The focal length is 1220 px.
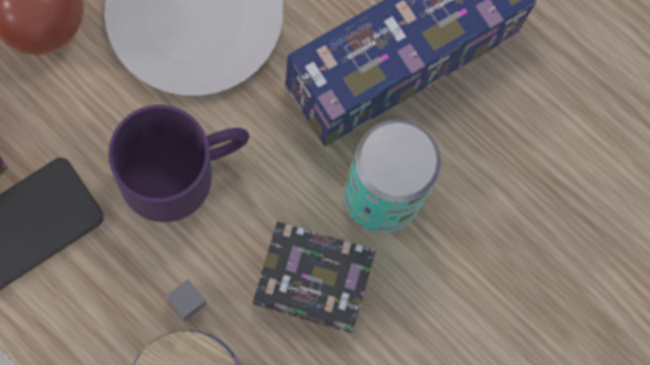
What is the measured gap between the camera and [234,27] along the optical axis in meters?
1.09

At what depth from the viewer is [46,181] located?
1.04 m

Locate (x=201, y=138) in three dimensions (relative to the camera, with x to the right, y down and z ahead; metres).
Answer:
(-0.102, -0.037, 1.010)

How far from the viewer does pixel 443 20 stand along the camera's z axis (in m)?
1.03

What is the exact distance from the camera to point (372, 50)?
1.02 metres

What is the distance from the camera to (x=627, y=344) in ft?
3.44

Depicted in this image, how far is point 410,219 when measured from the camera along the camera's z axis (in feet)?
3.41

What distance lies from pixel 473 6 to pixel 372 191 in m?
0.20

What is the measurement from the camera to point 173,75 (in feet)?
3.52

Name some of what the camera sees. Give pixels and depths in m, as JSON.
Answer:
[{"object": "box", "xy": [408, 42], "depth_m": 1.020}, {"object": "phone", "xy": [13, 234], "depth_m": 1.031}, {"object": "can", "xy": [391, 175], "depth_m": 0.946}]

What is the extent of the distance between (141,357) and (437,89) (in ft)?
1.26

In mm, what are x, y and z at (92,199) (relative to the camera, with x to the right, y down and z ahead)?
(-200, 15, 1043)

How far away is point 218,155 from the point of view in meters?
1.04
